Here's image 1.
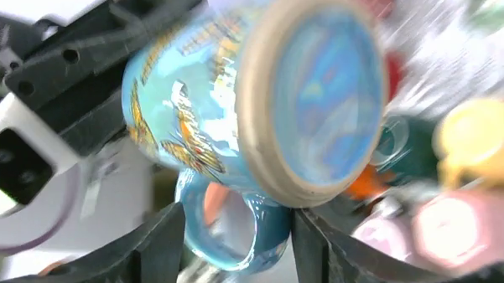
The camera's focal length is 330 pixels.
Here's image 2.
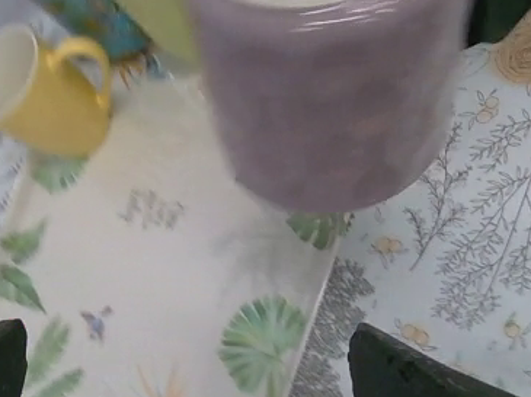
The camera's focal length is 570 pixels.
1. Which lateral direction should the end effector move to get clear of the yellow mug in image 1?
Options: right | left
left
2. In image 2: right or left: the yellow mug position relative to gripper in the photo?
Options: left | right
left
